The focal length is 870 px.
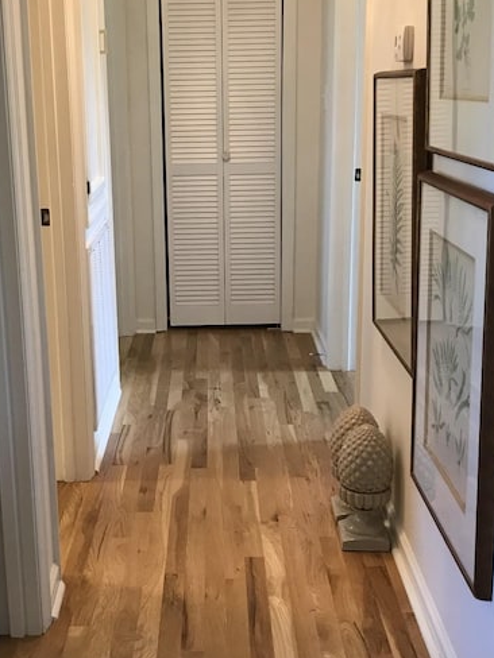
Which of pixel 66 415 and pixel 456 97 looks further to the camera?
pixel 66 415

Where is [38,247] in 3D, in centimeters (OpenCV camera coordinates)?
(-54, -21, 224)

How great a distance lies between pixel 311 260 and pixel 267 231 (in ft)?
0.96

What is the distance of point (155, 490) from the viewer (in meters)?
3.09

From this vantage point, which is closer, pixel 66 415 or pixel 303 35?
pixel 66 415

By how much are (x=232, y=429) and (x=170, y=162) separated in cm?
175

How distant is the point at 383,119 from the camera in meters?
2.70

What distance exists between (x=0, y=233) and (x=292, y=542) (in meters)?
1.36

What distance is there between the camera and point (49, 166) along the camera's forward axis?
110 inches

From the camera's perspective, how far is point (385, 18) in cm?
272

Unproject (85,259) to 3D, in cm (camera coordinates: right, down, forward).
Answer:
(-56, -24, 300)

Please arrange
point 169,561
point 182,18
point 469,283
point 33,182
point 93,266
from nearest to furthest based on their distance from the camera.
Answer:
point 469,283, point 33,182, point 169,561, point 93,266, point 182,18

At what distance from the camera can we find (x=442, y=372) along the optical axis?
1.99 meters

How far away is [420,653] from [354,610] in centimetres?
23

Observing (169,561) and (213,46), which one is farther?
(213,46)

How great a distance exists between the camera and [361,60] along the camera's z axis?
13.0 feet

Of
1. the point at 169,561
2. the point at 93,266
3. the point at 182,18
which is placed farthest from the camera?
the point at 182,18

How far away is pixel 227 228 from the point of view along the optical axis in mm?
4820

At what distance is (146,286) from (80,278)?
1965mm

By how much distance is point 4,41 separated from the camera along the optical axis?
1.89 metres

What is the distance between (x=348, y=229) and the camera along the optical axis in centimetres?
420

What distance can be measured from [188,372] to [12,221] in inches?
93.6

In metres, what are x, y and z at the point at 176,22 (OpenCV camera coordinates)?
(-0.37, -1.61, 4.50)
